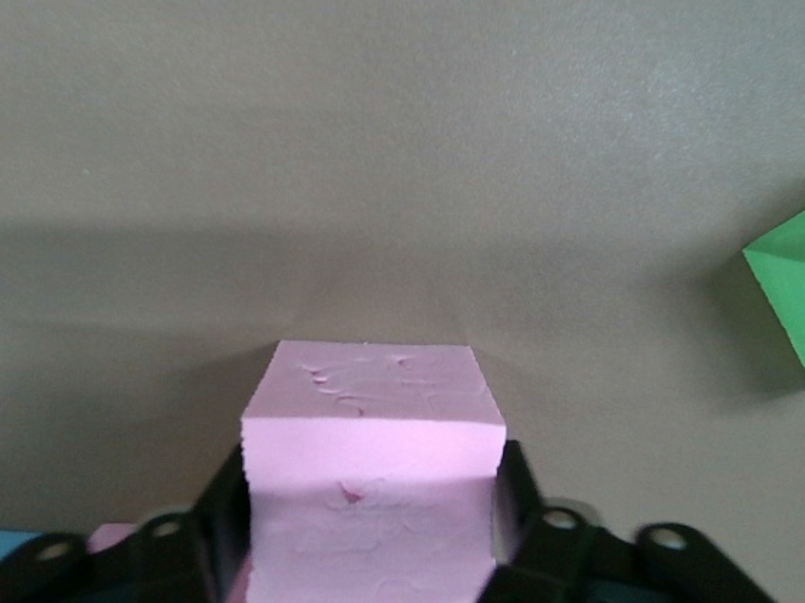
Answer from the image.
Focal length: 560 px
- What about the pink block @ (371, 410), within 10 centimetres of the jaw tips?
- yes
